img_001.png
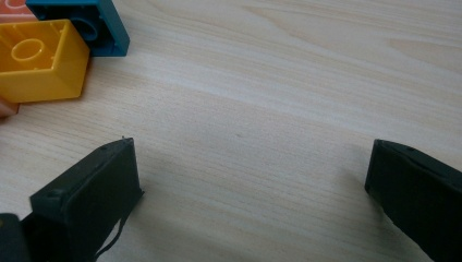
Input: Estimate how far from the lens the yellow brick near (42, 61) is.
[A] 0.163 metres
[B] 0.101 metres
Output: B
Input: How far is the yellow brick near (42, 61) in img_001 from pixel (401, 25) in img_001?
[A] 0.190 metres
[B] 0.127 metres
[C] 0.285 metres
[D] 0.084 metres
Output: A
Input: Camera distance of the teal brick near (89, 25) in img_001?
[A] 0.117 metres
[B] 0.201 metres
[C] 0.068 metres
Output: A
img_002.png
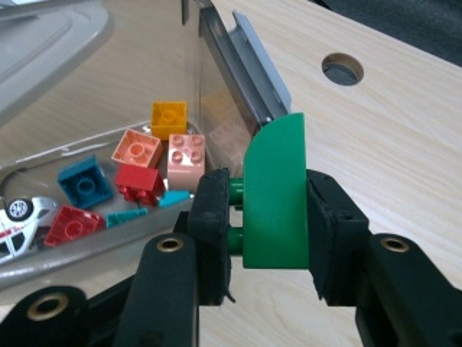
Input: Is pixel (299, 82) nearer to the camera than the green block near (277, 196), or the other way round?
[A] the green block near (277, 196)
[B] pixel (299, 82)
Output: A
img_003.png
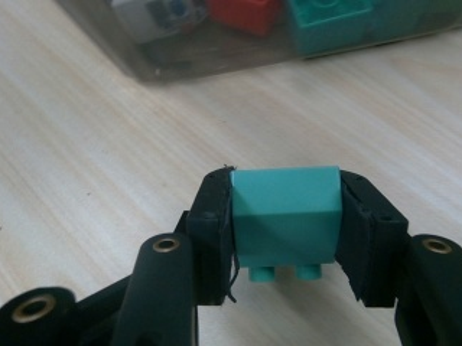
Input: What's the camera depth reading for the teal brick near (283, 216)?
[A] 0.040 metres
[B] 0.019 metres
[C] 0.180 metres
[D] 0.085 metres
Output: D
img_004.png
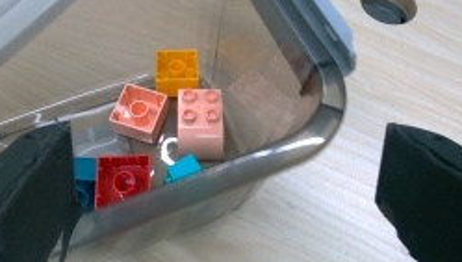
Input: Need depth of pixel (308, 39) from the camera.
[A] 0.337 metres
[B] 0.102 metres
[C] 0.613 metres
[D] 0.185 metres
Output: D
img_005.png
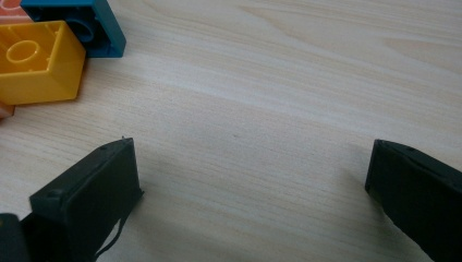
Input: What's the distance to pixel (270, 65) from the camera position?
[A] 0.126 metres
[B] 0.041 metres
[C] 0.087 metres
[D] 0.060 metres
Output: A
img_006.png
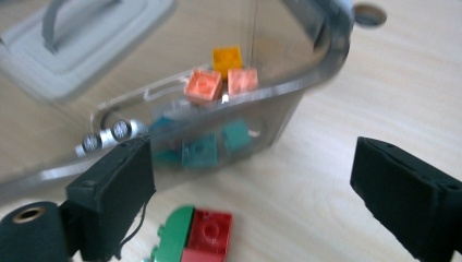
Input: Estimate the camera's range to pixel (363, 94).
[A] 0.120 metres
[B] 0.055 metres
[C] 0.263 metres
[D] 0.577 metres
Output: C
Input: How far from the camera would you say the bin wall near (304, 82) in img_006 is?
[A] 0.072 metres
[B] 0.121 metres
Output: B
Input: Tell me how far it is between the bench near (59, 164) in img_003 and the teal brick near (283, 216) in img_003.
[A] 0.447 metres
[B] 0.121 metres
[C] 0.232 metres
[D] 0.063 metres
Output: B
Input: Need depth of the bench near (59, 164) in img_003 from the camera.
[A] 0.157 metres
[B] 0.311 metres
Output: A
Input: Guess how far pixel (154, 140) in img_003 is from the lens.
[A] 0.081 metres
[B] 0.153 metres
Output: B
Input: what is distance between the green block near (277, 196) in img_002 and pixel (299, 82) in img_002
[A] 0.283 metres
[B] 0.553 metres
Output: A
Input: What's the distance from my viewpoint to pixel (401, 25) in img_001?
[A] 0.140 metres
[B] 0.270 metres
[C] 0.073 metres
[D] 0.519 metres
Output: A
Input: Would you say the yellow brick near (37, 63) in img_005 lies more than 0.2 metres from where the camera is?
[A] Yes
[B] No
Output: B
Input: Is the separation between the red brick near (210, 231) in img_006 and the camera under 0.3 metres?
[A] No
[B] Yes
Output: B
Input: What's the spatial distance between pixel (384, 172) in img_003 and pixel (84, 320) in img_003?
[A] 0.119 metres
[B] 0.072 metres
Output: A
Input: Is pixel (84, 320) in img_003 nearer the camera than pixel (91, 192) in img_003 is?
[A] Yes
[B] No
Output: A
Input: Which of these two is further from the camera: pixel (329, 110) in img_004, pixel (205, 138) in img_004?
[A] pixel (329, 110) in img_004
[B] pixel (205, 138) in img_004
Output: B
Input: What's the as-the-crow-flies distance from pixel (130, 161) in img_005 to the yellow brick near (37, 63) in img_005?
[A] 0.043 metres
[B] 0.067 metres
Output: B
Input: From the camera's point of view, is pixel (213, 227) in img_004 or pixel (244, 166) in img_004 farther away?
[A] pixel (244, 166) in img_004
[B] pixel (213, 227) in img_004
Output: B
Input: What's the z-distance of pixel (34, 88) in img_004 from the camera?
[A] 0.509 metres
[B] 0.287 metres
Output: B
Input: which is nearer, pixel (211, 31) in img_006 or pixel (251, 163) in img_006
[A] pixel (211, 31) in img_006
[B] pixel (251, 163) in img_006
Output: B
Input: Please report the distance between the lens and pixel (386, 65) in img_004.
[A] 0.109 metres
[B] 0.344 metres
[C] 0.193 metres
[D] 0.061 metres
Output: B
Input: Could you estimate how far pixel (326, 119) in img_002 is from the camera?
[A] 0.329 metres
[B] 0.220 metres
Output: A
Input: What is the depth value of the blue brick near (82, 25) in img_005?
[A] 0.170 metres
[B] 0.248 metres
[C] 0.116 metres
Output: C
